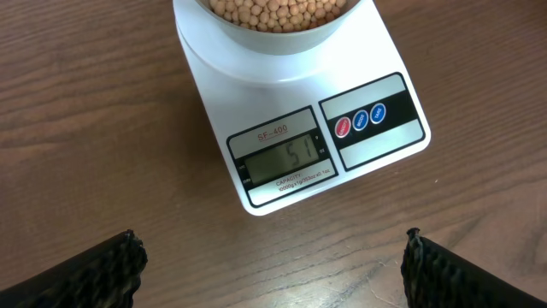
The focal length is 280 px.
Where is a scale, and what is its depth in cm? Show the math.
Pixel: (282, 85)
Edge pixels: (206, 112), (390, 38)
Span in the image = sqrt((390 - 206)^2 + (112 - 38)^2) = 198 px
Real span ≈ 15.1 cm
Depth = focal length * real span / span in the image = 280 * 15.1 / 198 = 21.4 cm
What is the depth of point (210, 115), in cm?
20.2
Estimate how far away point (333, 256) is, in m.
0.211
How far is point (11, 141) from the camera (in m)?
0.217
